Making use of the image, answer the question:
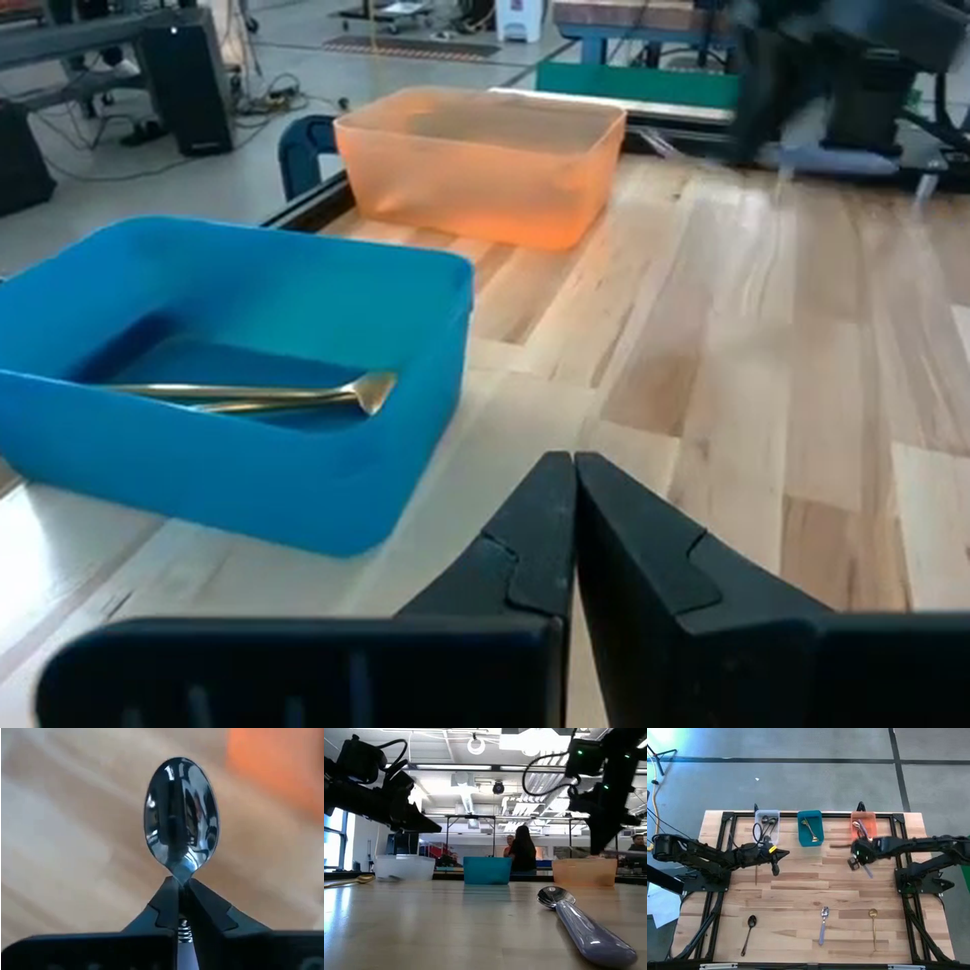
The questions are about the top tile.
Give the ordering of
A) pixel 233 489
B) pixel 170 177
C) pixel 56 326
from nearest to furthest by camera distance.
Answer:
pixel 233 489 → pixel 56 326 → pixel 170 177

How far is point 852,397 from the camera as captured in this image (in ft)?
1.005

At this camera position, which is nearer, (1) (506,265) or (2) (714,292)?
(2) (714,292)

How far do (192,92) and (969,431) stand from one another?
358.1 centimetres

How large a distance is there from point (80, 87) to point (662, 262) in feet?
12.508

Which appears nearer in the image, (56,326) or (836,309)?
(56,326)

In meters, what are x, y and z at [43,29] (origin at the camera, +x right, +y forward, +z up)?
(-1.929, 2.948, 1.464)

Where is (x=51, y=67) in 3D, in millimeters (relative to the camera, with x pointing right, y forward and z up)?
(-2157, 3354, 1476)

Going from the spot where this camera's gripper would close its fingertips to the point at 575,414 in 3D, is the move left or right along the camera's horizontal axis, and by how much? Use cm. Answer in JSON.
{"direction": "right", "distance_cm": 2.7}

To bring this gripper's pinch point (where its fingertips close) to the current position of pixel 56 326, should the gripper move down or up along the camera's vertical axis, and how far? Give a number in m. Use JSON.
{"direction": "up", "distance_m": 0.037}

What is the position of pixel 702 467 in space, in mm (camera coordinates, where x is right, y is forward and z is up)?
(92, 272, -44)

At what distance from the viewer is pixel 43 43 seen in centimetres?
292.3

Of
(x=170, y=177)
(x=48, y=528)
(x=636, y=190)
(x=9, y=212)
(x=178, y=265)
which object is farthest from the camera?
(x=170, y=177)

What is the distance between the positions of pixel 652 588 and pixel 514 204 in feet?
1.283

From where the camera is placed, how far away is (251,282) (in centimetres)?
33.5

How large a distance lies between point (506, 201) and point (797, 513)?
270 mm

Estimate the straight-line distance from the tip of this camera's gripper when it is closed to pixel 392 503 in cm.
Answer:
14.6

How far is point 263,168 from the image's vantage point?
3.049 meters

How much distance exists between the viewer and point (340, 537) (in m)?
0.231

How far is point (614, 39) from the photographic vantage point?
150.6cm

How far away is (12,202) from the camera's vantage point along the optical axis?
8.779 feet

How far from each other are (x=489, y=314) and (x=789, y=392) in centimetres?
16.4

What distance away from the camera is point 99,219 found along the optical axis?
2623 mm

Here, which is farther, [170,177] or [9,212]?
[170,177]

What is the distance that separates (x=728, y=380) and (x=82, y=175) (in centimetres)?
343.3

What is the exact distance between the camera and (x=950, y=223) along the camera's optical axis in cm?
46.2

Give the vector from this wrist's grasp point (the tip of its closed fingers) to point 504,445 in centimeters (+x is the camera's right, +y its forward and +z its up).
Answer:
(-0.7, 17.7, -1.6)
